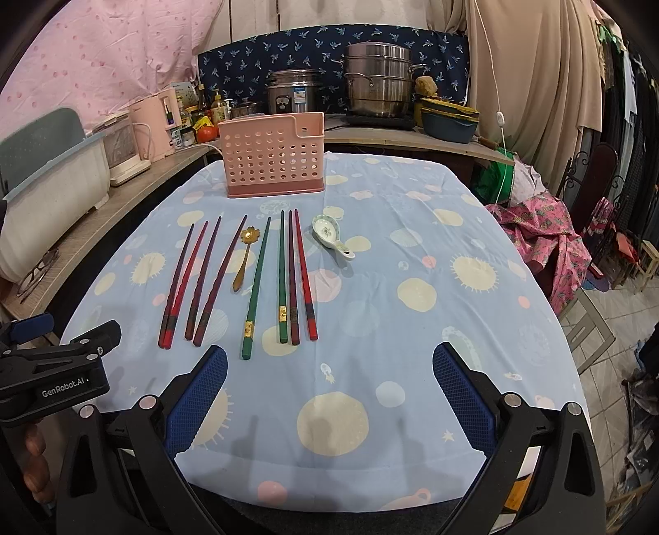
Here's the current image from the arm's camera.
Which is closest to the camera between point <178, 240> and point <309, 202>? point <178, 240>
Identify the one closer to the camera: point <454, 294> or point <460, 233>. point <454, 294>
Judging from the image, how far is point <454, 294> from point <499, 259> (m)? 0.119
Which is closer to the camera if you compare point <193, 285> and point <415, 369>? point <415, 369>
